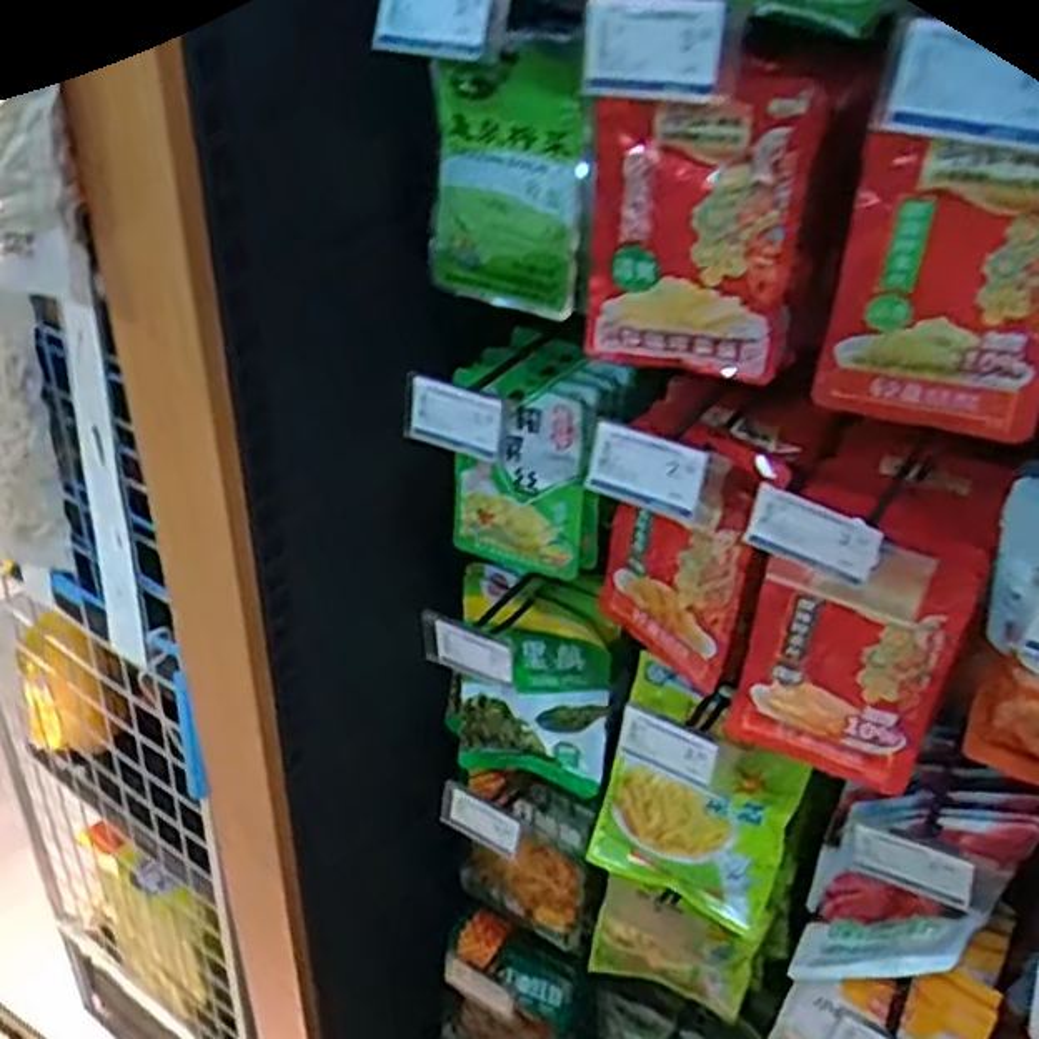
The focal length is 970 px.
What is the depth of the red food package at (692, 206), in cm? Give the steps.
Endpoints: (743, 67), (743, 381)
True size ≈ 17.8 cm
Size in pixels = 381 − 67 = 314 px
Depth = focal length × true size ÷ size in pixels = 970 × 17.8 ÷ 314 = 55.0 cm
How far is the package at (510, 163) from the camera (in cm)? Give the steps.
Endpoints: (513, 40), (510, 309)
True size ≈ 16.8 cm
Size in pixels = √((513 − 510)² + (309 − 40)²) = 269 px
Depth = focal length × true size ÷ size in pixels = 970 × 16.8 ÷ 269 = 60.6 cm
